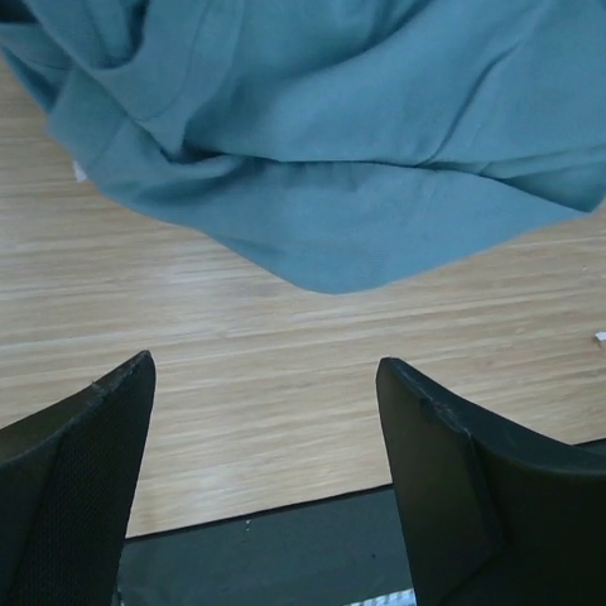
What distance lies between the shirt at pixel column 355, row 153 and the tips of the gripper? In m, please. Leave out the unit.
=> 0.114
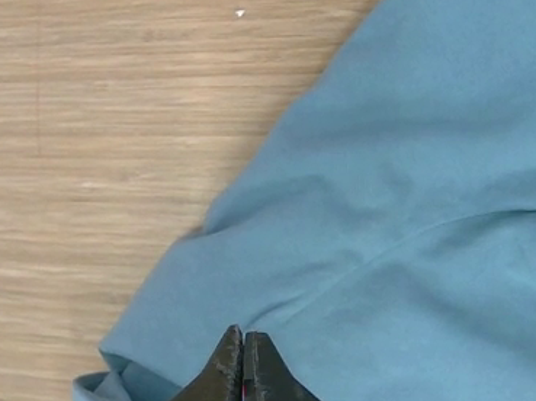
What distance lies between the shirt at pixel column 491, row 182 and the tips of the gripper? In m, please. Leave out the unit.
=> 0.168
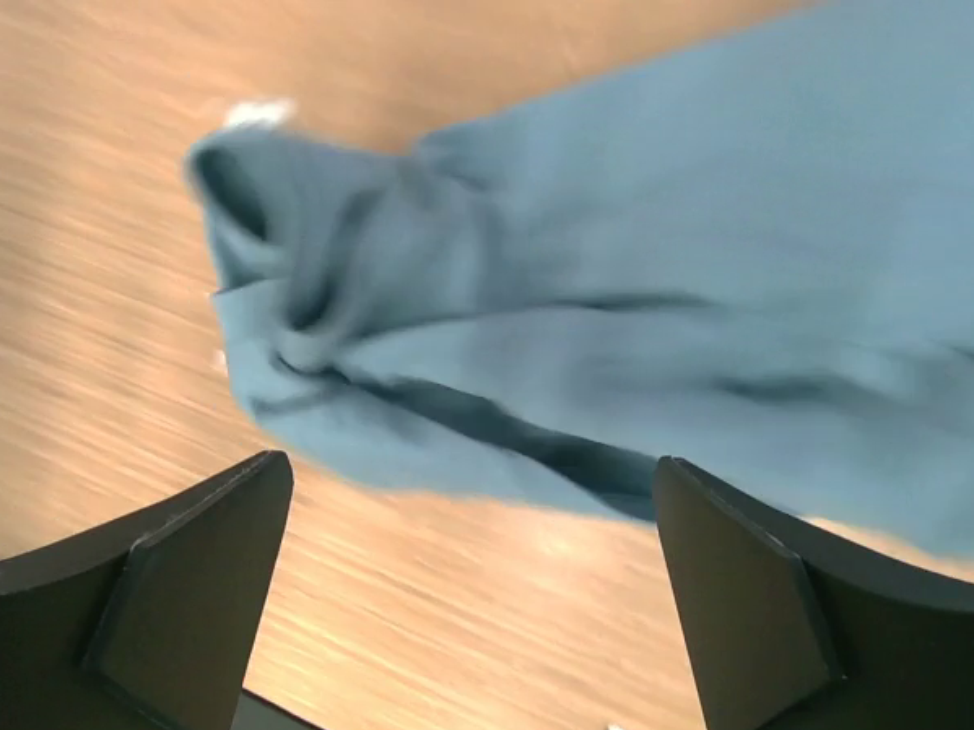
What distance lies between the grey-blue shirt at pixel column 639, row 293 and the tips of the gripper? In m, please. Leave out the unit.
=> 0.226
